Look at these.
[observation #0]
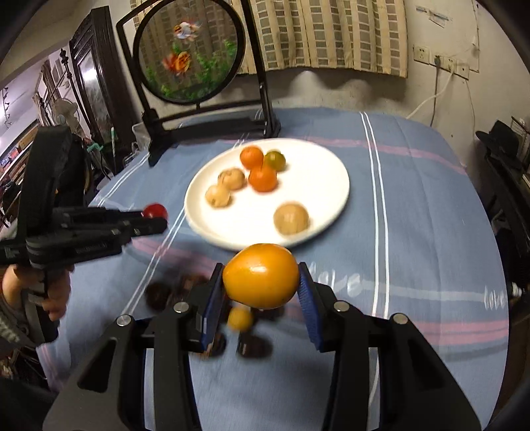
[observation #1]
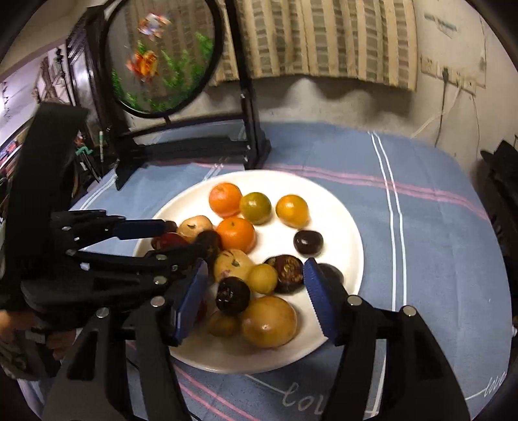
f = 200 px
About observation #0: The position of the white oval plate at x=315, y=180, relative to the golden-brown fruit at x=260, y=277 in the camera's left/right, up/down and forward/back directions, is 9 centimeters right, 9 centimeters up and 22 centimeters forward.
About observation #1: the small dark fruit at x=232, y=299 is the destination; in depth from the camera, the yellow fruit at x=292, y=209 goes closer
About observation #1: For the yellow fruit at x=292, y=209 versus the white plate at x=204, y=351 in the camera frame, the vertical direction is up.
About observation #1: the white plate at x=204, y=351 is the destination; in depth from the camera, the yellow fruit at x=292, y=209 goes closer
